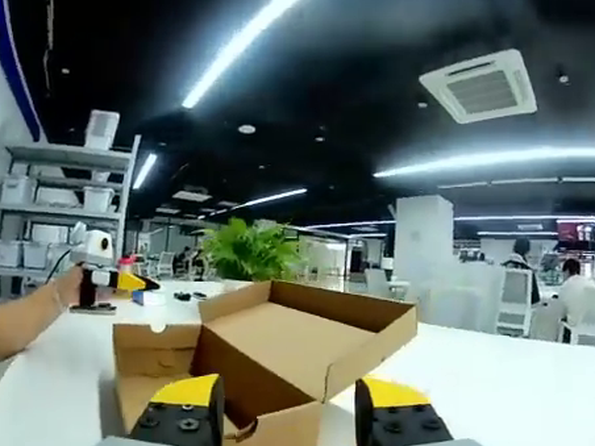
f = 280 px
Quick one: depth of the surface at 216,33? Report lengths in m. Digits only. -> 1.85
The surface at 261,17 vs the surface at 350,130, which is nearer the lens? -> surface at 261,17
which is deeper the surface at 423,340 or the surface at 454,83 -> surface at 454,83
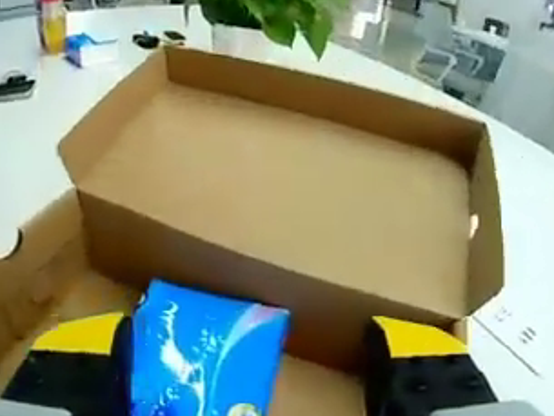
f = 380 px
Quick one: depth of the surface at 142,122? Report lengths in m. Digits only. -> 0.31
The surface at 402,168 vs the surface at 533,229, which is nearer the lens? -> surface at 402,168
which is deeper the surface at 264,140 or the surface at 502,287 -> surface at 264,140
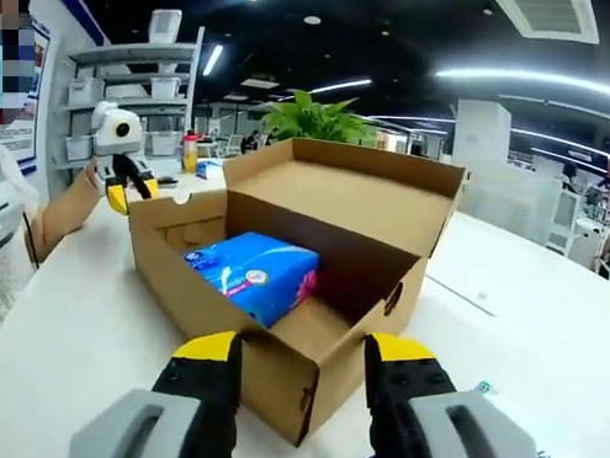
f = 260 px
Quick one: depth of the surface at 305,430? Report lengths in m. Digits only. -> 0.11
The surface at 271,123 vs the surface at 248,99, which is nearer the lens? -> surface at 271,123
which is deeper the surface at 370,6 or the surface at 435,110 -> surface at 435,110
